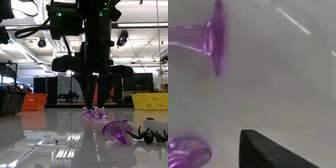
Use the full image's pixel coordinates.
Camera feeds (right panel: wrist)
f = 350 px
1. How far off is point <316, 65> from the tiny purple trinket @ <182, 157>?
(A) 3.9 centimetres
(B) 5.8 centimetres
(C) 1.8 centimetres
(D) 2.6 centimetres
B
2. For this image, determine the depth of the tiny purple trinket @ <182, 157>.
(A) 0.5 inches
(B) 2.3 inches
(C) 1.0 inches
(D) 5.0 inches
D
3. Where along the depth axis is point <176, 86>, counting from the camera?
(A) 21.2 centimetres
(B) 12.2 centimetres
B
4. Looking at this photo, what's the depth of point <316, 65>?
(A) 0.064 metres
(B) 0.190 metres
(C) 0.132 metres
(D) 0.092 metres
C
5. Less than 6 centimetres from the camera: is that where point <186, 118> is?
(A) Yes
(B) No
B
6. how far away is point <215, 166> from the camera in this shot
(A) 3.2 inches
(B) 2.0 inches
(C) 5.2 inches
C
